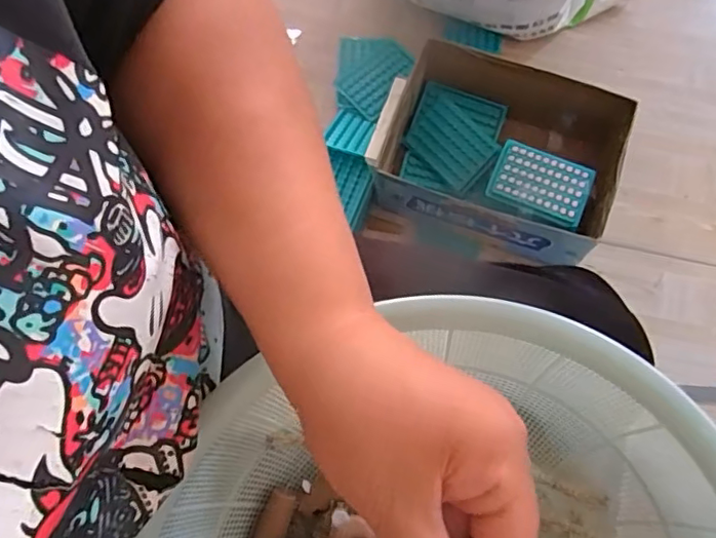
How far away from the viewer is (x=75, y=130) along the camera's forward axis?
0.181 metres

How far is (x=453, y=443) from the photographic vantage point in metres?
0.194

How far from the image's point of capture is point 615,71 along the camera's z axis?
3.171 feet

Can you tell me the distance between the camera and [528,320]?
29.8 cm

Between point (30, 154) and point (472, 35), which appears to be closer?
point (30, 154)

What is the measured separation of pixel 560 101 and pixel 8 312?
0.823 m

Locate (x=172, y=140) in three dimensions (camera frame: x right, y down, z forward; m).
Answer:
(-0.075, -0.052, 0.245)

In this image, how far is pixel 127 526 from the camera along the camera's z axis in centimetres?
24.3

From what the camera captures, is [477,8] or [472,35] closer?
[477,8]

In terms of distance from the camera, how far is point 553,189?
2.641 ft

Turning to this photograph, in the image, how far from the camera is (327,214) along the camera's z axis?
0.243 meters

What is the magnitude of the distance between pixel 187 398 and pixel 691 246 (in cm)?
86.0

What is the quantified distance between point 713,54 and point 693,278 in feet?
1.428

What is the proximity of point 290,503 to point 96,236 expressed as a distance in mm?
239

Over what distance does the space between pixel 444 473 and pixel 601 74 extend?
0.946m

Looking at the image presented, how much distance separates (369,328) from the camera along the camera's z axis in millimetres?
220

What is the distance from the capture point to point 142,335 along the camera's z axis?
0.717ft

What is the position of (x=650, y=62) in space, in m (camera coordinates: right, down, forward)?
(0.508, -0.357, 0.986)

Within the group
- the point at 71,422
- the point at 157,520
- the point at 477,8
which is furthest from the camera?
the point at 477,8

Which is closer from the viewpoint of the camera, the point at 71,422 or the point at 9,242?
the point at 9,242

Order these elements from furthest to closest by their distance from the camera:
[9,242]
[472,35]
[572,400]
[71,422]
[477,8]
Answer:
1. [472,35]
2. [477,8]
3. [572,400]
4. [71,422]
5. [9,242]

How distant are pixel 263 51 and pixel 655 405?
25.1 cm

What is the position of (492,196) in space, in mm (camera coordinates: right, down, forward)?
(192, -102, 817)
